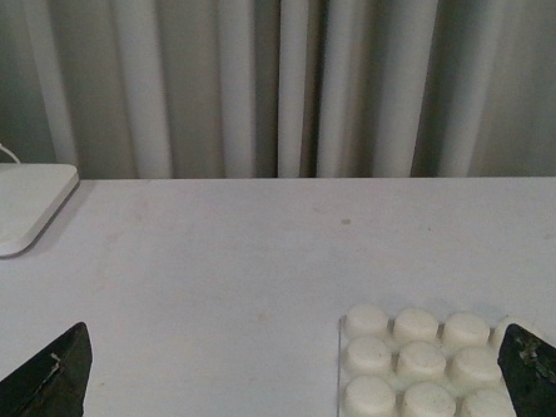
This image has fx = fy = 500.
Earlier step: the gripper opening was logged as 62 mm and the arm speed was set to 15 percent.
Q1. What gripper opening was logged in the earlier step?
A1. The gripper opening was logged as 62 mm.

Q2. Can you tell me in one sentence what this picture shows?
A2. A pale tabletop in front of a grey curtain, with a white item with rows of round raised bumps at the lower right, part of a white rounded object at the left, and dark gripper fingers at the lower corners.

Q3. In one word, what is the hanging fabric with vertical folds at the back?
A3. Curtain

Q4. The surface at (197, 351) or the surface at (48, 73), farther from camera?
A4. The surface at (48, 73).

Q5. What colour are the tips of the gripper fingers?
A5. They are black.

Q6. How far into the scene is the surface at (45, 88), counting from the camera? Measure in metres.
A6. 0.524 metres.

Q7. Depth estimate for the surface at (287, 292), please. Measure in metres.
A7. 0.379 metres.

Q8. Need depth of the pale pleated curtain at (258, 41) from the camera. Measure in metres.
A8. 0.523 metres.

